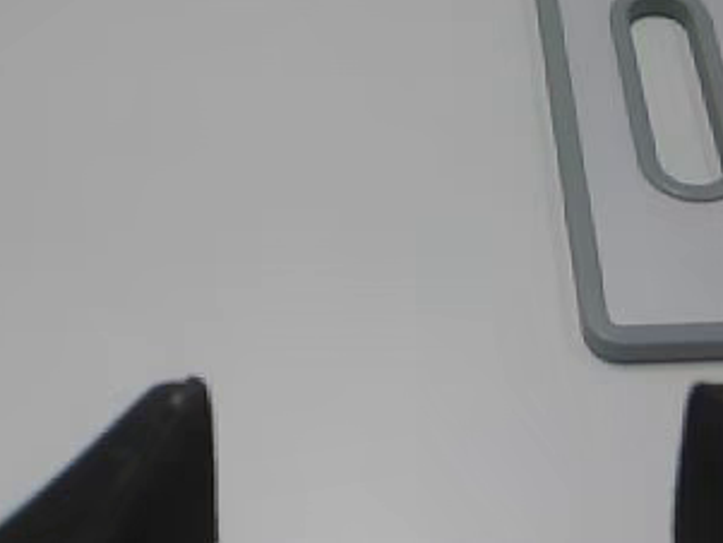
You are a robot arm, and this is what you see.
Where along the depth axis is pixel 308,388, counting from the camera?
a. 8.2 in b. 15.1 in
b
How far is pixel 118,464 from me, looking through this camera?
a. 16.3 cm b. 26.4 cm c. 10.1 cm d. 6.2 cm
c
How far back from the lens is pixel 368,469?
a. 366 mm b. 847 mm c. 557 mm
a
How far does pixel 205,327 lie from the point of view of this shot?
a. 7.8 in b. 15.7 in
b
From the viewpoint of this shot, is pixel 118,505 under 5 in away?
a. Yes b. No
a
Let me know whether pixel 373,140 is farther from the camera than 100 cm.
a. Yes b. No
b
